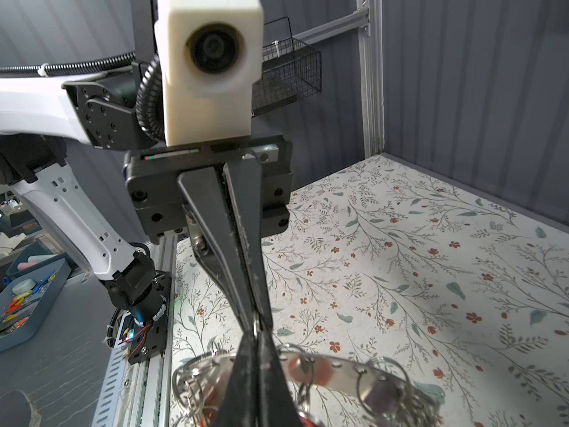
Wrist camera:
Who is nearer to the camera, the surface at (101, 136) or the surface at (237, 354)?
The surface at (237, 354).
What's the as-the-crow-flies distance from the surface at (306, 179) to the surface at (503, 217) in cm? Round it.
About 51 centimetres, straight-line.
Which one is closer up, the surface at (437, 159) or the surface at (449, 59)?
The surface at (449, 59) is closer to the camera.
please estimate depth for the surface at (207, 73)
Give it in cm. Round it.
I'd estimate 9 centimetres.
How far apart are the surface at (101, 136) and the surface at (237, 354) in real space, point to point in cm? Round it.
About 23 centimetres, straight-line.
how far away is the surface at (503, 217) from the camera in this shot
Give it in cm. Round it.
It's 51 centimetres away.
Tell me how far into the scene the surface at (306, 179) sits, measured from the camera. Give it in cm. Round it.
The depth is 87 centimetres.
